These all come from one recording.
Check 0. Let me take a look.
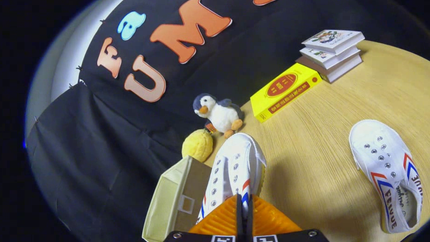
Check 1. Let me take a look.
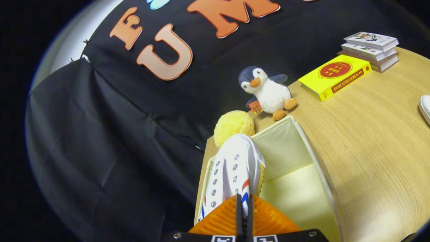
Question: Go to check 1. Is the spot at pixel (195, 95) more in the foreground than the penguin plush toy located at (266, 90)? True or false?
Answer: False

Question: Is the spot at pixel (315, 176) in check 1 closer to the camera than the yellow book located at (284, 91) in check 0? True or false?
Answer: True

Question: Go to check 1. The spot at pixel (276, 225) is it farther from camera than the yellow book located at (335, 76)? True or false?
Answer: False

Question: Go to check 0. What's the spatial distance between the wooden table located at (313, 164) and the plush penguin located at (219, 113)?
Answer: Approximately 408 mm

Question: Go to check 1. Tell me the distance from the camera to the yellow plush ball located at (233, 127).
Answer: Approximately 493 mm

